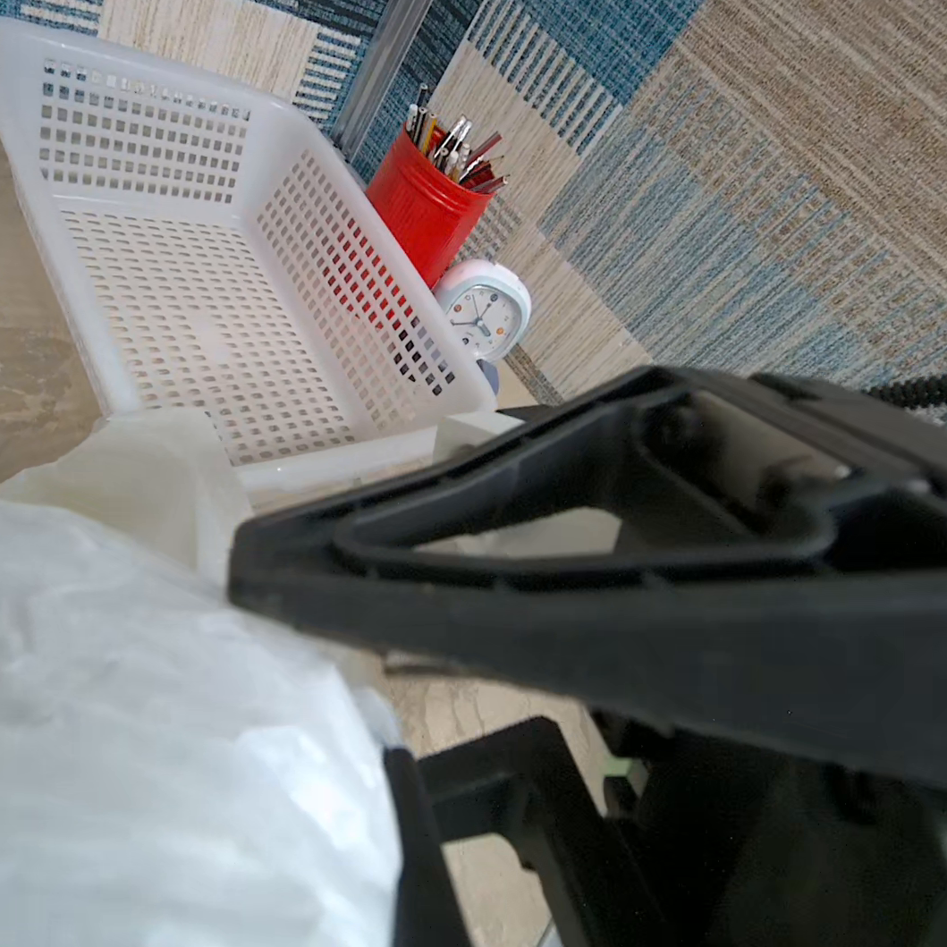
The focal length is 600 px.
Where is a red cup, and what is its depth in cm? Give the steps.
Location: (432, 214)
Opposite edges: (372, 178), (463, 243)
Size in the image = √((463 − 372)² + (243 − 178)²) = 112 px
Actual size ≈ 9.6 cm
Depth = focal length × actual size / size in the image = 600 × 9.6 / 112 = 51.4 cm
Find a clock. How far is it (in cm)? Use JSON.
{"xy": [480, 291], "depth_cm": 59.1}
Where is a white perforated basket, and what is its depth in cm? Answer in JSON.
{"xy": [248, 303], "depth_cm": 51.5}
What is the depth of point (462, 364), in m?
0.445
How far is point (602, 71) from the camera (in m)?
0.628
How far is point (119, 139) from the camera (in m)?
0.471
